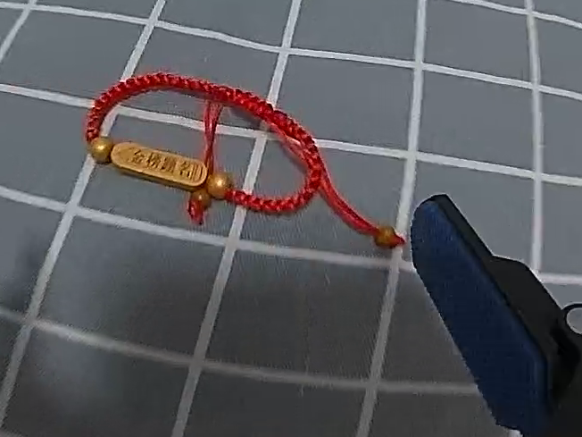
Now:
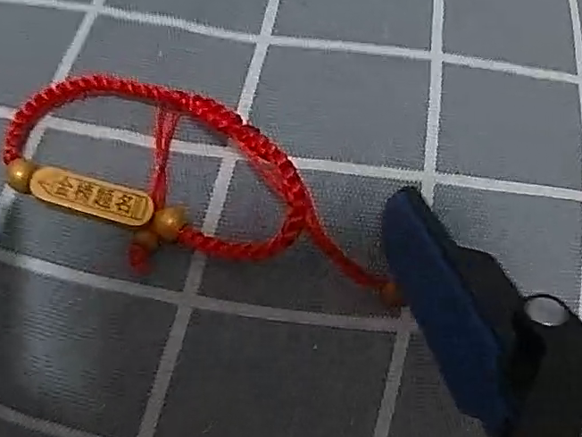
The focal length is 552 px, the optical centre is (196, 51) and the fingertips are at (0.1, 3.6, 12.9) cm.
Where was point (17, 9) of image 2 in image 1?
[85, 20]
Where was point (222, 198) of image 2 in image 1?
[257, 167]
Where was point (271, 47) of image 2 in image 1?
[291, 56]
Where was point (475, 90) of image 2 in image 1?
[448, 92]
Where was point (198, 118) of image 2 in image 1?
[239, 107]
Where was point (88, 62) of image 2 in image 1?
[149, 64]
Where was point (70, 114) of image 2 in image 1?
[136, 104]
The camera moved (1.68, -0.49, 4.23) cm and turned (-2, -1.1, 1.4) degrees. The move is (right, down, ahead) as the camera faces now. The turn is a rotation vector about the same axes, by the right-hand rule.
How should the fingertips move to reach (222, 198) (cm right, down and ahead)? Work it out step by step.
Match in image 1: (257, 167)
Lens distortion: small
Corrected for the turn = (257, 167) rotated by (2, 1.1, -1.4) degrees = (270, 146)
Disparity in y = 146 - 198 = -52 px
Pixels from centre = 146 - 51 = 95 px
Depth = (focal length * move down - pixels from centre * move ahead) / disparity = (552 * (-0.49) - 95 * 4.23) / (-52) = (-270.48 - 401.85) / (-52) = -672.33 / (-52) = 12.9 cm
Right of the camera = (x - centre x) * depth / focal length = (222 - 196) * 12.9 / 552 = 0.6 cm
Down from the camera = (y - centre y) * depth / focal length = (198 - 51) * 12.9 / 552 = 3.4 cm
Offset = (right, down, depth) - fingertips = (0.6, 3.4, 12.9) - (0.1, 3.6, 12.9) = (0.5, -0.2, 0.0) cm
If I closed now, would that point be between the fingertips? yes
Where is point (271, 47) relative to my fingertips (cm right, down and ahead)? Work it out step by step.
Match in image 1: (291, 56)
Lens distortion: small
Corrected for the turn = (291, 56) rotated by (2, 1.1, -1.4) degrees = (302, 34)
Disparity in x = 302 - 271 = 31 px
Pixels from centre = 302 - 196 = 106 px
Depth = (focal length * move right - pixels from centre * move ahead) / disparity = (552 * 1.68 - 106 * 4.23) / 31 = (927.36 - 448.38) / 31 = 478.98 / 31 = 15.5 cm
Right of the camera = (x - centre x) * depth / focal length = (271 - 196) * 15.5 / 552 = 2.1 cm
Down from the camera = (y - centre y) * depth / focal length = (47 - 51) * 15.5 / 552 = -0.1 cm
Offset = (right, down, depth) - fingertips = (2.1, -0.1, 15.5) - (0.1, 3.6, 12.9) = (2.0, -3.7, 2.6) cm
If I closed now, would that point be between the fingertips? no
